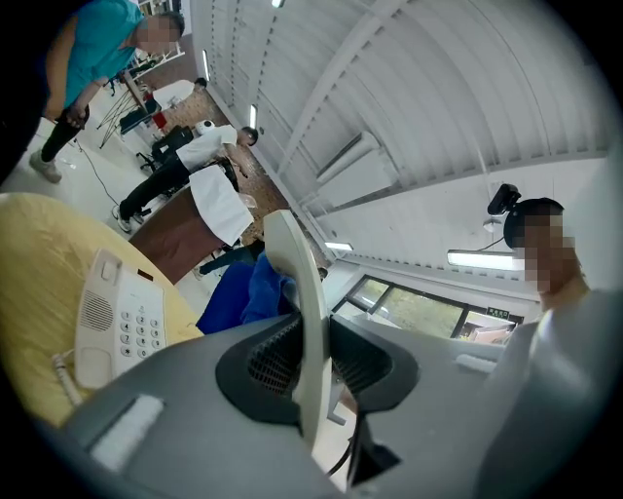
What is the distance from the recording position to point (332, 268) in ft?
15.372

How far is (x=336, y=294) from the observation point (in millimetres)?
3614

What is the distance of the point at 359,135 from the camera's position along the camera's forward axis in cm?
150.1

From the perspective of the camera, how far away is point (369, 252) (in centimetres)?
365.4

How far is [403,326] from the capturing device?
7.786 feet

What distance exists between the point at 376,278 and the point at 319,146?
10.885ft

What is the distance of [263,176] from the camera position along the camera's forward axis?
4009mm

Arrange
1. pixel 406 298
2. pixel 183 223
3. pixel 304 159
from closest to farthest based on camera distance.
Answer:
1. pixel 183 223
2. pixel 406 298
3. pixel 304 159

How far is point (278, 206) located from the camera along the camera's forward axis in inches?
166.61

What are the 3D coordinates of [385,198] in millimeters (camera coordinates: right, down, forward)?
(1078, -696, 2013)

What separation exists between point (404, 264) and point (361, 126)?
105.22 inches

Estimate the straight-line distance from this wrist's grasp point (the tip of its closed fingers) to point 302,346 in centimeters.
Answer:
3.1

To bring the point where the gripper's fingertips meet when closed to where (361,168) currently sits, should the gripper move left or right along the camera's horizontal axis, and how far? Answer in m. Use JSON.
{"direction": "right", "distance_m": 0.630}

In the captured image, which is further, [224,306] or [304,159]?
[304,159]

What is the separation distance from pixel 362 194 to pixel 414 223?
0.960 metres

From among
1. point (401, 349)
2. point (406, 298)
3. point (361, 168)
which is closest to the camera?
point (401, 349)

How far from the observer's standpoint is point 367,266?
3715 millimetres

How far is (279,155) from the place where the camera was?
3.632m

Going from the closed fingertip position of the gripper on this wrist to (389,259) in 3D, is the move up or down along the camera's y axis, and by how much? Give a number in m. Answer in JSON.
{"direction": "down", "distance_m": 0.288}

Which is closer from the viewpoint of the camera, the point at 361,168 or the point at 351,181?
the point at 361,168

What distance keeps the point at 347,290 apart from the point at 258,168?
432.6 centimetres

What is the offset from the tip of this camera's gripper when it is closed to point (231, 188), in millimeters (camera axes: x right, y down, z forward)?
(-464, -365, 612)

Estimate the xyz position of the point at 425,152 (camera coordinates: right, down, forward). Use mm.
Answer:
(1269, -1047, 1260)

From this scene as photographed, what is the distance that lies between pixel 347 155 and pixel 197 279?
2.764 m

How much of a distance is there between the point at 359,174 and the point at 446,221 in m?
1.369

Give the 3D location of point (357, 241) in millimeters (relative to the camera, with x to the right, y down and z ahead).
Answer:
(1135, -96, 3696)

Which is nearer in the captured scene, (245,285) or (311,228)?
(245,285)
